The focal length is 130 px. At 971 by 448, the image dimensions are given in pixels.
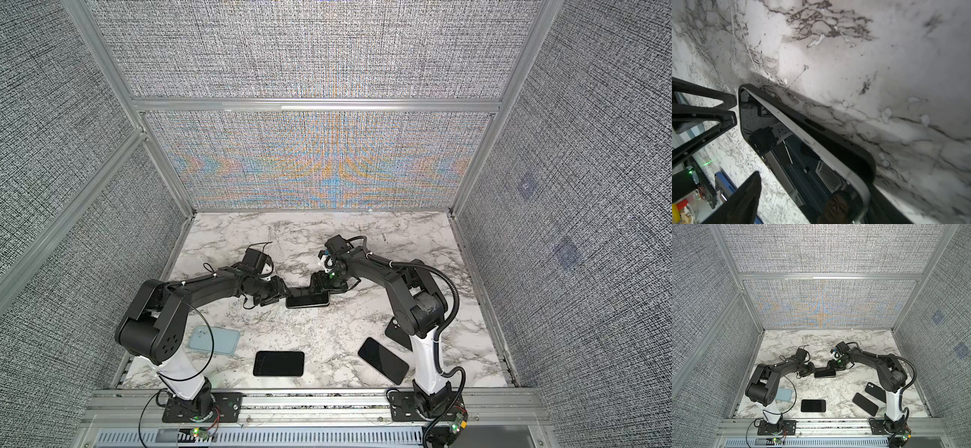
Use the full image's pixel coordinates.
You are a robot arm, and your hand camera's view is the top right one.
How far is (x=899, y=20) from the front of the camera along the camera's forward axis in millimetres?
71

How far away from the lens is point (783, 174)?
12.6 cm

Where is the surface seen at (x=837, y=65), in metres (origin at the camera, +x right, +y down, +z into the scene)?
(0.011, -0.031, 0.091)

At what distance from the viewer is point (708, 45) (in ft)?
0.53

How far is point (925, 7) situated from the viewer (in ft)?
0.22

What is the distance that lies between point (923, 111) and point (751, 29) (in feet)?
0.51

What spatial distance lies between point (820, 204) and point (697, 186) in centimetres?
42.6

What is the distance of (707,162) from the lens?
28.1cm

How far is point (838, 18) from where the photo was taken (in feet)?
0.27

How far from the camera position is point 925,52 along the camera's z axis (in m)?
0.07

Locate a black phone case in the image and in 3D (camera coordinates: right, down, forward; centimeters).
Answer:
[830, 133], at (0.6, 1.6, 9.9)

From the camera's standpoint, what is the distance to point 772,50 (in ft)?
0.37

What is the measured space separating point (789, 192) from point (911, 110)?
12.4 cm

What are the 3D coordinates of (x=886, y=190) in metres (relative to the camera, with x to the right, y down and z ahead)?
(0.046, 0.054, 0.099)

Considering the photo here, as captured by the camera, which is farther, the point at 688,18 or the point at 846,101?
the point at 688,18

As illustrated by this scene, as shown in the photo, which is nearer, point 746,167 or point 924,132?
point 924,132

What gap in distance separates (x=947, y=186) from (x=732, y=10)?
0.23 meters

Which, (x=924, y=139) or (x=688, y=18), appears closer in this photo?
(x=924, y=139)
